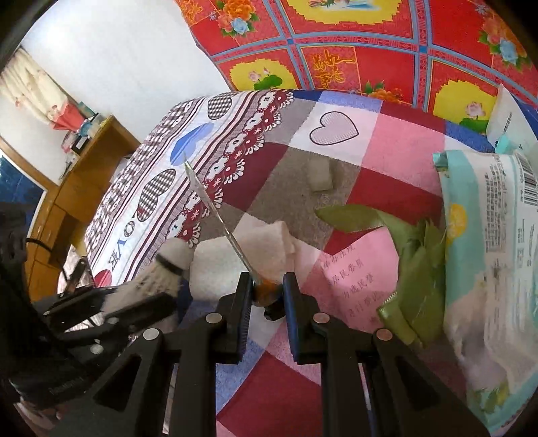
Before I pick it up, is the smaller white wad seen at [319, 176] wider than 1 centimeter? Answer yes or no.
Yes.
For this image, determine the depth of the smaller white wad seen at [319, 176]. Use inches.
About 6.5 inches.
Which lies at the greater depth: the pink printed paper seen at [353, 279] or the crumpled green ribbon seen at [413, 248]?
The pink printed paper.
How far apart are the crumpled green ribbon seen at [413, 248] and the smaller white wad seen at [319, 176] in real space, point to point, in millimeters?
About 102 millimeters.
